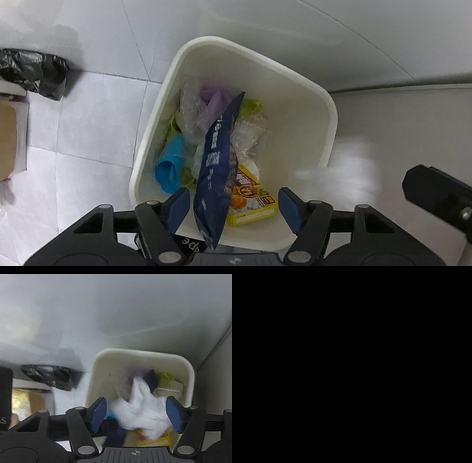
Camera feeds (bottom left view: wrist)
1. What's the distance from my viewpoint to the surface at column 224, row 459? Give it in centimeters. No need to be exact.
4cm.
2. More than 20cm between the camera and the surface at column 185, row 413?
No.
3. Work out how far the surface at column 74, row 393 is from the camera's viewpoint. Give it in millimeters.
815mm.
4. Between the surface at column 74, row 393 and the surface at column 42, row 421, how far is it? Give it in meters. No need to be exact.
0.76m.
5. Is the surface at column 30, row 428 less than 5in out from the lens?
Yes.
